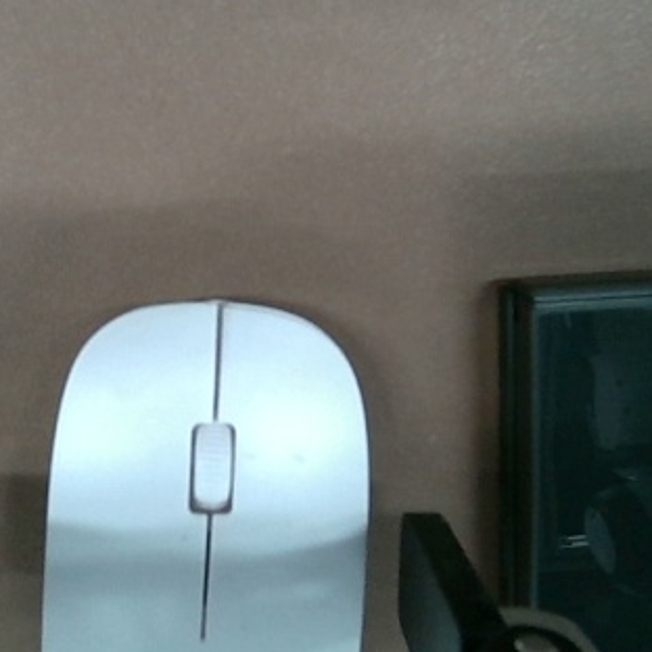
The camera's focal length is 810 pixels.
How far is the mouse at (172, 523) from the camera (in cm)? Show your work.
True size ≈ 5.4 cm
Endpoints: (47, 523), (366, 523)
Size in pixels = 366 - 47 = 319 px
Depth = focal length · true size / size in pixels = 810 · 5.4 / 319 = 13.7 cm
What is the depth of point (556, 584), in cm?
14.7
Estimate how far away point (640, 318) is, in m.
0.14
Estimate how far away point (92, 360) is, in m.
0.14
